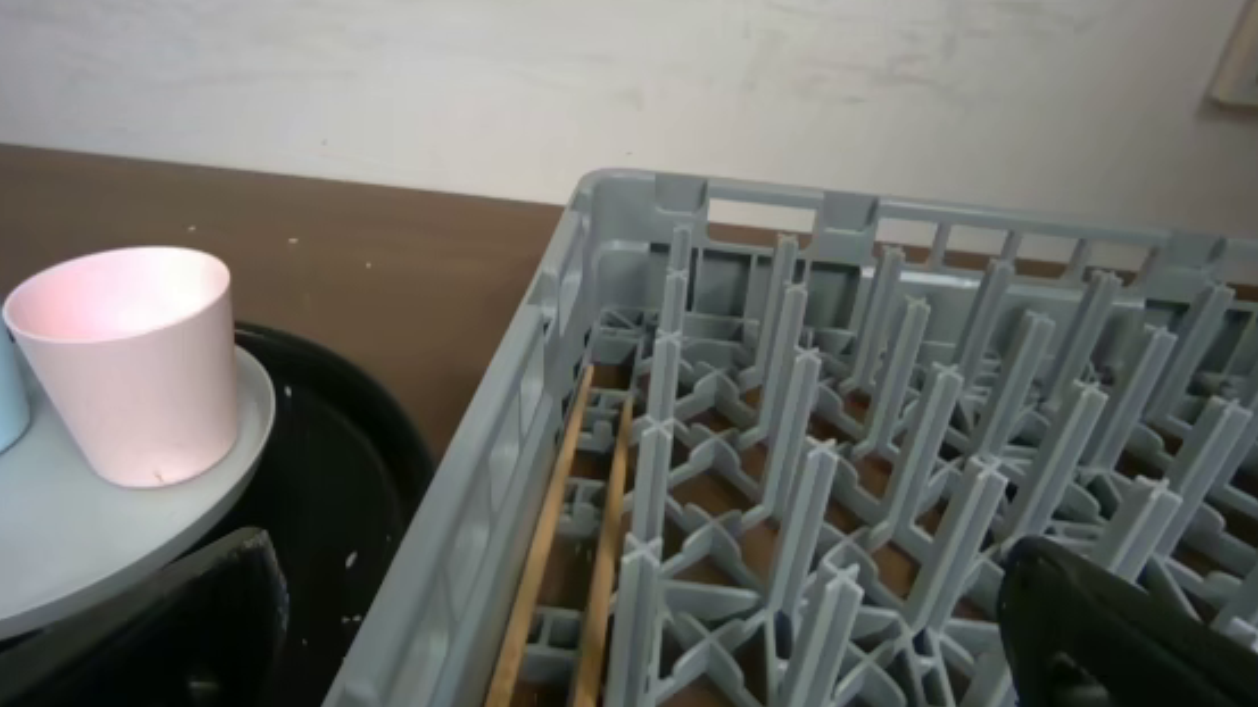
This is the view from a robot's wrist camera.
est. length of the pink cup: 10.1 cm.
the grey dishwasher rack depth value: 29.0 cm.
